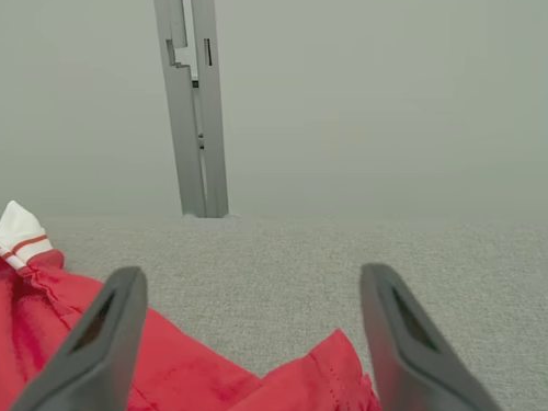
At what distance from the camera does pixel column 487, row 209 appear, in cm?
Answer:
approx. 79.1 centimeters
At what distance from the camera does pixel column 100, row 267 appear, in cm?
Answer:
approx. 41.9 centimeters
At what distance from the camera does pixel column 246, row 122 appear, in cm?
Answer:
approx. 77.9 centimeters
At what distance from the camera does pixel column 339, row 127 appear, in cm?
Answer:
approx. 76.9 centimeters
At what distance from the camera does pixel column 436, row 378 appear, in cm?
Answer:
approx. 8.0 centimeters
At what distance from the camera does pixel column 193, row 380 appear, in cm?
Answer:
approx. 27.5 centimeters
